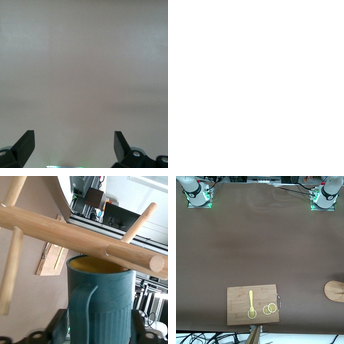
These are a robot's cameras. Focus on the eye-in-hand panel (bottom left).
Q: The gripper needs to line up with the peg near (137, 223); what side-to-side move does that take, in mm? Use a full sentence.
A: The horizontal offset in the image from the tool tip to the peg near (137, 223) is 41 mm right.
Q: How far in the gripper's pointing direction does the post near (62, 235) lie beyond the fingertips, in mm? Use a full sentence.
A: For the fingertips to be even with the post near (62, 235), the arm must advance 18 mm.
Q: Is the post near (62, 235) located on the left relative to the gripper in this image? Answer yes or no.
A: yes
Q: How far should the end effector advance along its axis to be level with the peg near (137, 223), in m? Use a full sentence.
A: Ignoring sideways offset, the peg near (137, 223) is ahead of the fingertips along the tool axis by 0.056 m.
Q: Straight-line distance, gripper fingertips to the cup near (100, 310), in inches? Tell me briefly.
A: The cup near (100, 310) lies roughly 0.6 in from the fingertips.
